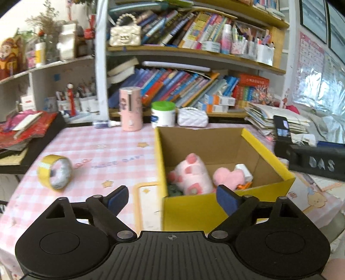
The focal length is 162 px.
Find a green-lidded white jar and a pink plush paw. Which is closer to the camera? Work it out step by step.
Green-lidded white jar: at (163, 114), depth ≈ 59.9 cm
Pink plush paw: at (191, 176), depth ≈ 31.7 cm
Depths: 31.7 < 59.9
Closer to the camera: pink plush paw
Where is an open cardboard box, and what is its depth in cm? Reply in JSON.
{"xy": [224, 148], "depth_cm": 43.7}
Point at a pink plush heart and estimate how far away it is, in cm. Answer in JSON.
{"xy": [229, 176], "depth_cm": 34.5}
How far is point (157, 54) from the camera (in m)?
0.66
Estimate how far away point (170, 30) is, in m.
0.58
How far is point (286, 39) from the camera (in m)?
0.60
